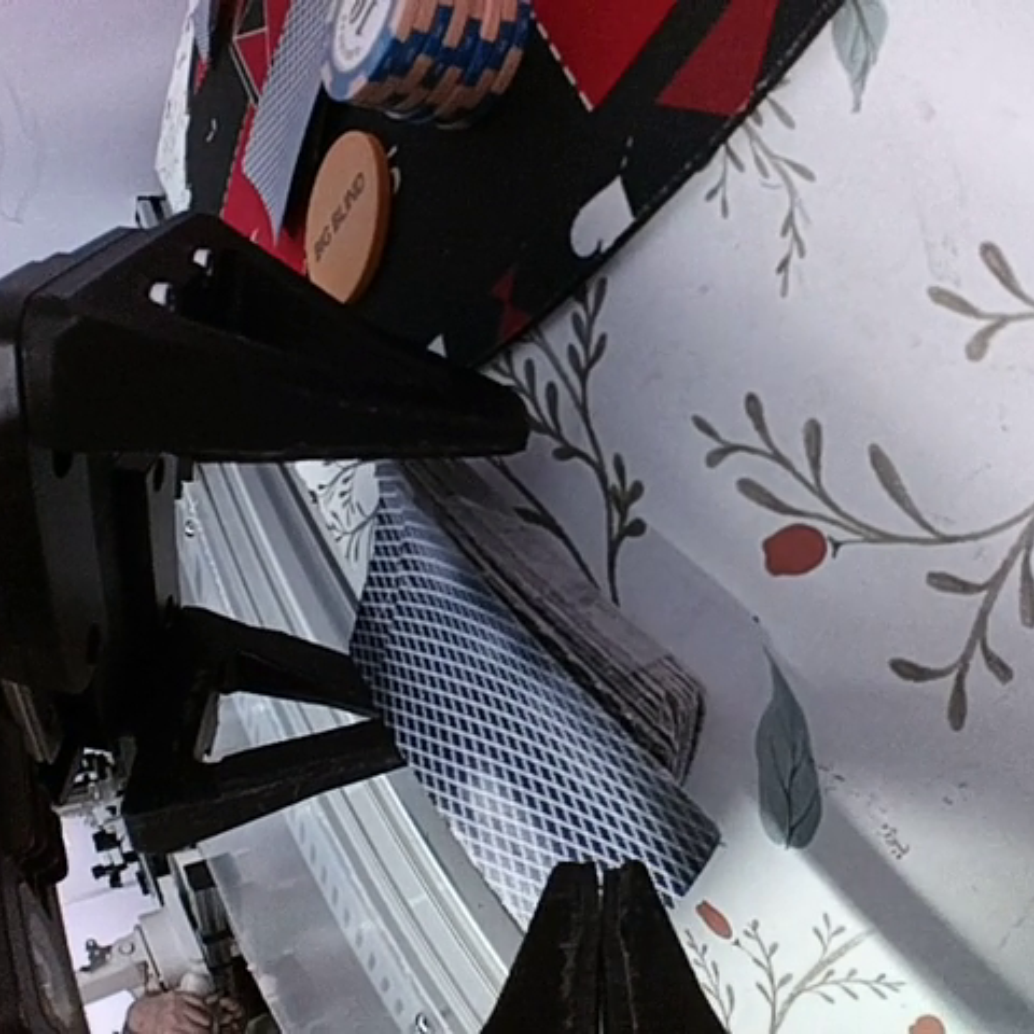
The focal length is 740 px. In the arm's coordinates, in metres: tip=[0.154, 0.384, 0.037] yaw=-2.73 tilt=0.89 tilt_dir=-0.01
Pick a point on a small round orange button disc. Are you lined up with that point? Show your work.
Small round orange button disc: at (350, 203)
Where the gripper would land if it went straight down: (690, 837)
Offset right in the image: about -0.110 m
Offset up in the image: about 0.125 m
Image right, in the arm's axes = (cos(yaw), sin(yaw)) = (cos(-2.73), sin(-2.73)) = (-0.916, -0.400)
Image up, in the arm's axes = (-sin(yaw), cos(yaw)) = (0.400, -0.916)
Move = offset right * image right + offset up * image up = -0.110 * (-0.916, -0.400) + 0.125 * (0.400, -0.916) = (0.151, -0.071) m
New position = tip + move = (0.154, 0.384) + (0.151, -0.071) = (0.305, 0.313) m
Distance to move = sqrt(0.151^2 + (-0.071)^2) = 0.167 m
Lined up (within 0.02 m)? 0.167 >= 0.02, so no
